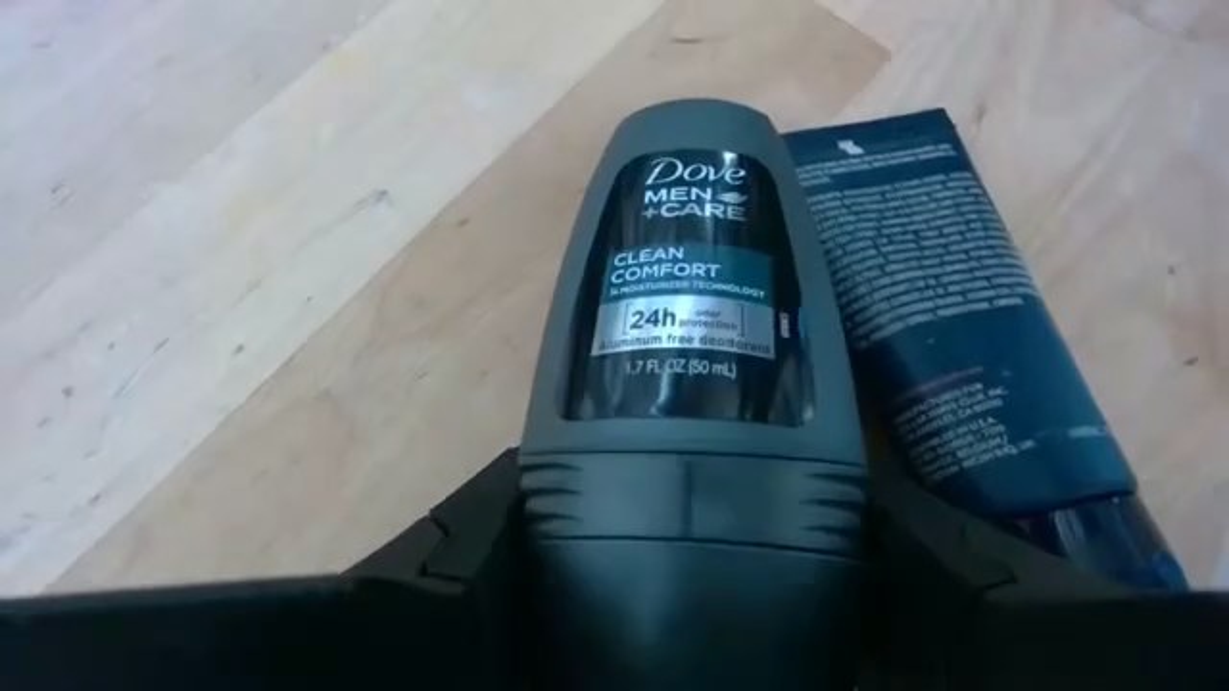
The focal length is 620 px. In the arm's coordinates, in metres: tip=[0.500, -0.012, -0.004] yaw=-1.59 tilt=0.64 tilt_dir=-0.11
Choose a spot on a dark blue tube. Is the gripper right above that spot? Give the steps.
Dark blue tube: pixel (966, 373)
Going straight down, the gripper lands at: (677, 460)
Gap right in the image ~ 0.040 m
Gap up in the image ~ 0.011 m
Image right, in the arm's axes = (cos(yaw), sin(yaw)) = (cos(-1.59), sin(-1.59)) = (-0.019, -1.000)
Image up, in the arm's axes = (-sin(yaw), cos(yaw)) = (1.000, -0.019)
Move = gap right * image right + gap up * image up = 0.040 * (-0.019, -1.000) + 0.011 * (1.000, -0.019) = (0.010, -0.040) m
Goal = tip + move = (0.500, -0.012) + (0.010, -0.040) = (0.510, -0.052) m
Length of the move = sqrt(0.010**2 + (-0.040)**2) = 0.041 m
Lined up (within 0.02 m)? 0.041 >= 0.02, so no
